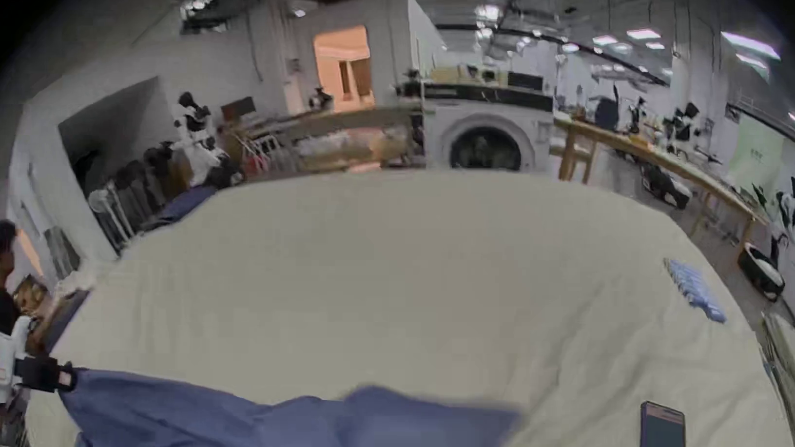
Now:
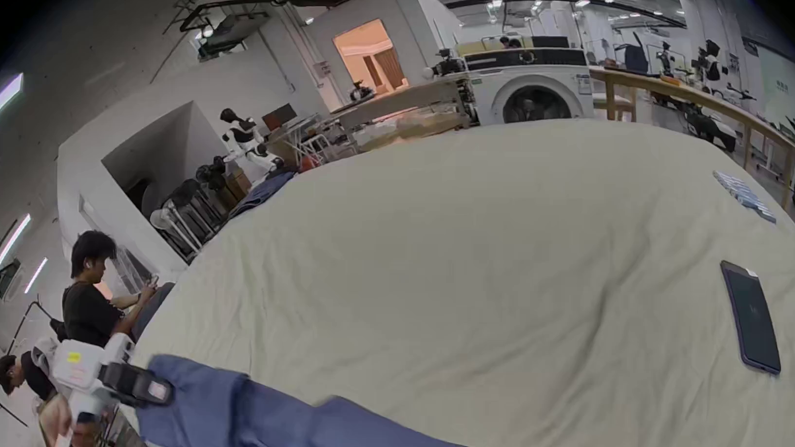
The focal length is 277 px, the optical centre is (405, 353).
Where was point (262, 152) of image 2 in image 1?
[210, 145]
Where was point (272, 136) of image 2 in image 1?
[225, 128]
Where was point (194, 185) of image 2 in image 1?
[138, 169]
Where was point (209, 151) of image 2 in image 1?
[161, 134]
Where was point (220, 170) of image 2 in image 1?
[166, 156]
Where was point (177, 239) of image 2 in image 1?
[111, 224]
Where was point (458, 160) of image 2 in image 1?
[370, 215]
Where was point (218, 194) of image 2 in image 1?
[160, 181]
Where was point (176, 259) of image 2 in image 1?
[106, 246]
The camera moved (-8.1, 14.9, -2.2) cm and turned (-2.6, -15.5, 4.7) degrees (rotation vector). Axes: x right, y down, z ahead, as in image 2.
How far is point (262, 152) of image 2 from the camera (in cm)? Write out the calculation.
In image 1: (210, 145)
Lens distortion: too large to triangulate
Estimated depth ≈ 278.6 cm
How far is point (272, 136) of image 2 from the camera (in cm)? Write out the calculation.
In image 1: (225, 128)
Lens distortion: too large to triangulate
Estimated depth ≈ 354.0 cm
